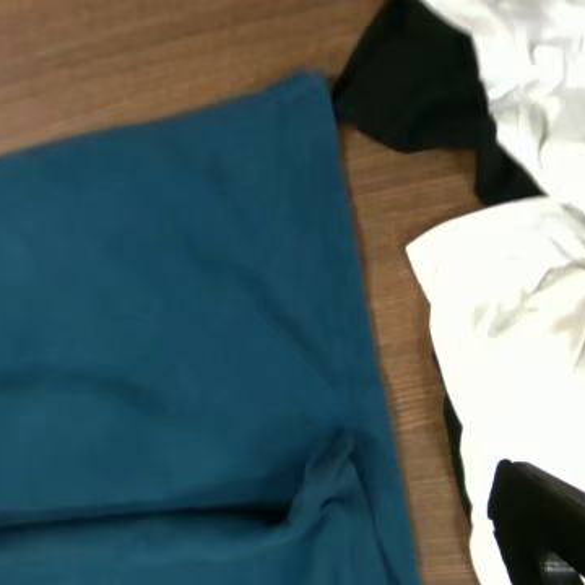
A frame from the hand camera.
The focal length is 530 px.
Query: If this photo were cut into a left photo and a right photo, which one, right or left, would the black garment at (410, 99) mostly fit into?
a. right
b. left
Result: a. right
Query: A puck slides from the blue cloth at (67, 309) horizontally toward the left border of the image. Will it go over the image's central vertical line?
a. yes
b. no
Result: b. no
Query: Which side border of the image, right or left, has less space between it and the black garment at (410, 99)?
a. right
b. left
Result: a. right
